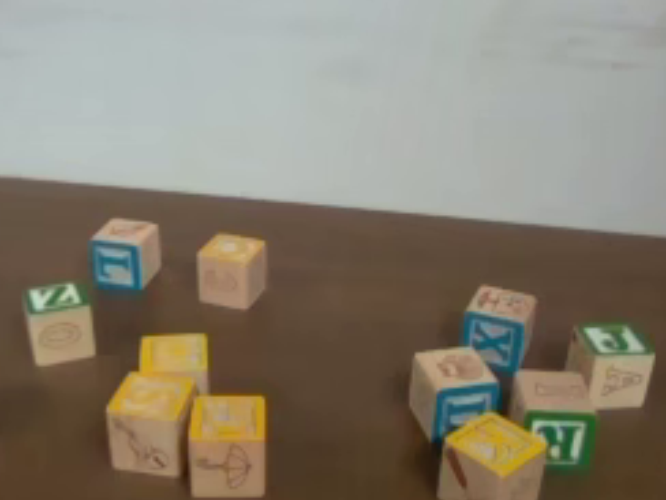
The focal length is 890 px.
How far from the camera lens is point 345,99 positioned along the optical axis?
61.0cm

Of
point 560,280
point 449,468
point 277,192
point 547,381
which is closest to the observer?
point 449,468

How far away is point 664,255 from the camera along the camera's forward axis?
1.944ft

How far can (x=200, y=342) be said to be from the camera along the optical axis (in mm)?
410

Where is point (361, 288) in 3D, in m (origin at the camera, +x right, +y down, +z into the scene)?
(0.017, 0.024, 0.536)

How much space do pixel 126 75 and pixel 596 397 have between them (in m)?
0.386

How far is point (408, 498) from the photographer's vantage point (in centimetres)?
36.7

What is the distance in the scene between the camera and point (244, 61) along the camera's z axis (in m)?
0.608

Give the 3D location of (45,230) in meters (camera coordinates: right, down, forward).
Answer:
(-0.194, -0.012, 0.591)

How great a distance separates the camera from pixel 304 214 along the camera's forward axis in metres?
0.631

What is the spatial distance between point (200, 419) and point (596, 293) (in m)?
0.284

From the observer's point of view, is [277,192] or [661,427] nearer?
[661,427]

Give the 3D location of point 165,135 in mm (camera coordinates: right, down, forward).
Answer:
(-121, -82, 639)

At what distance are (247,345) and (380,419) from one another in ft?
0.305

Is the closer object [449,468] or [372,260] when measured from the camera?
[449,468]

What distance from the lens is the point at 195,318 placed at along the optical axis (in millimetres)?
494

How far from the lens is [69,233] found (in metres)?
0.588

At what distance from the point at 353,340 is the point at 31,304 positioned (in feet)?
0.554

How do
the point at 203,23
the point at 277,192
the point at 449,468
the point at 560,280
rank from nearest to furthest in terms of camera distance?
1. the point at 449,468
2. the point at 560,280
3. the point at 203,23
4. the point at 277,192

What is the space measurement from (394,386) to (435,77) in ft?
0.783

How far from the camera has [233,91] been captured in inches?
24.37

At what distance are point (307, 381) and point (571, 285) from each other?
7.69 inches

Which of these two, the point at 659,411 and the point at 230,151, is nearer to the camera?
the point at 659,411
